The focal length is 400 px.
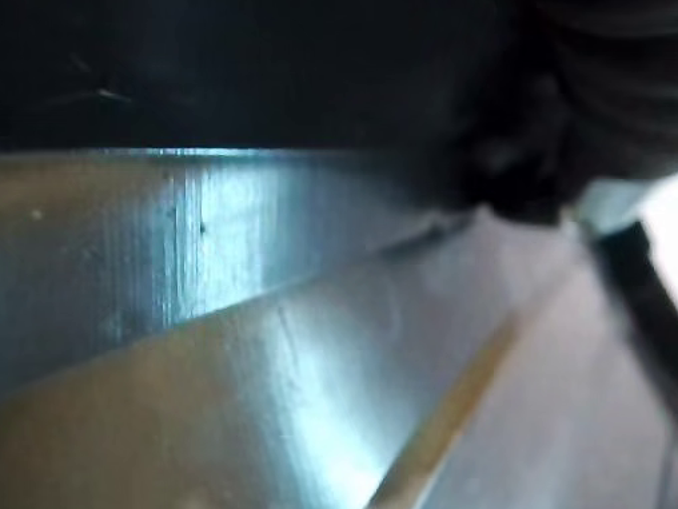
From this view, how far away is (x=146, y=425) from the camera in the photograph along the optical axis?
103mm

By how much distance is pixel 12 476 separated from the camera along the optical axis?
3.35 inches

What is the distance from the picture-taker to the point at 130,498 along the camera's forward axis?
0.098 m

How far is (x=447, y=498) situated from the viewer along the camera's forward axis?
0.123 meters

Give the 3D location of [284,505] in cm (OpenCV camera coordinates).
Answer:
(-1.2, 5.7, 9.3)

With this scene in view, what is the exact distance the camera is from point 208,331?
0.291ft

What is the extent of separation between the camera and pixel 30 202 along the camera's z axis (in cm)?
9.0

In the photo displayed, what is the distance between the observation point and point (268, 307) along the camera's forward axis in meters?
0.097

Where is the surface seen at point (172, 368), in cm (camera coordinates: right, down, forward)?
(-3.9, 2.7, 9.5)

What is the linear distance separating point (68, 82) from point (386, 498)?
0.426ft

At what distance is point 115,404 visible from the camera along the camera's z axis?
3.91 inches

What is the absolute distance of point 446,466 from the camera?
0.409ft

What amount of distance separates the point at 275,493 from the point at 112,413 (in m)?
0.044

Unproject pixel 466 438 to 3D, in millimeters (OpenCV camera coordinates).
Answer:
(41, 60, 133)
